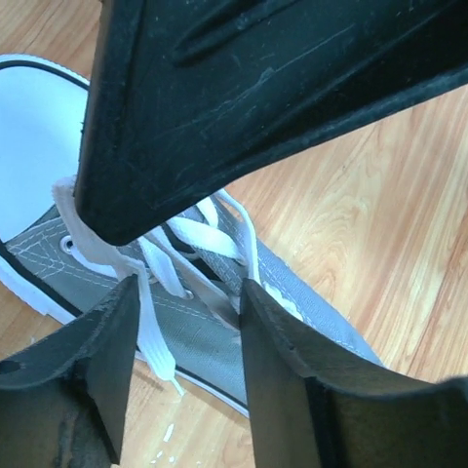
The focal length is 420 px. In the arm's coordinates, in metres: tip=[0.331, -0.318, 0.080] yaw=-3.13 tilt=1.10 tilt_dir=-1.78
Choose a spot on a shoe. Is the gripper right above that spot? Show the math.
Shoe: at (9, 112)
Where the gripper would land: (166, 289)
Gap right in the image ≈ -0.063 m
Gap up in the image ≈ 0.063 m
Image right, in the arm's axes = (cos(yaw), sin(yaw)) = (cos(-3.13), sin(-3.13)) = (-1.000, -0.012)
Image up, in the arm's axes = (-sin(yaw), cos(yaw)) = (0.012, -1.000)
Move = gap right × image right + gap up × image up = -0.063 × (-1.000, -0.012) + 0.063 × (0.012, -1.000) = (0.064, -0.062) m
Goal = tip + move = (0.331, -0.318) + (0.064, -0.062) = (0.395, -0.380) m
Length of the move = √(0.064² + (-0.062)²) = 0.089 m
Lined up (within 0.02 m)? 0.089 ≥ 0.02, so no
